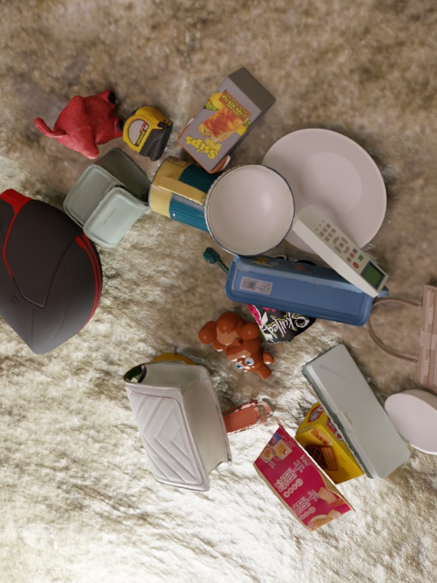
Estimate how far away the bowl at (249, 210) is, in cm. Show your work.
Opposite edges: (203, 210), (295, 210)
Actual size ~ 11.8 cm
Size in the image = 295 - 203 = 92 px
Focal length ~ 740 px
Depth = focal length * actual size / size in the image = 740 * 11.8 / 92 = 94.9 cm
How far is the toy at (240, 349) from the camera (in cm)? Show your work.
Opposite edges: (203, 324), (271, 374)
Actual size ~ 12.9 cm
Size in the image = sqrt((271 - 203)**2 + (374 - 324)**2) = 84 px
Depth = focal length * actual size / size in the image = 740 * 12.9 / 84 = 113.6 cm
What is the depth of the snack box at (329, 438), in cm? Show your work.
Opposite edges: (311, 406), (358, 477)
Actual size ~ 13.0 cm
Size in the image = sqrt((358 - 311)**2 + (477 - 406)**2) = 85 px
Depth = focal length * actual size / size in the image = 740 * 13.0 / 85 = 113.2 cm
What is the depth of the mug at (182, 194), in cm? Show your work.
Opposite edges: (168, 157), (207, 231)
Actual size ~ 11.5 cm
Size in the image = sqrt((207 - 168)**2 + (231 - 157)**2) = 84 px
Depth = focal length * actual size / size in the image = 740 * 11.5 / 84 = 101.3 cm
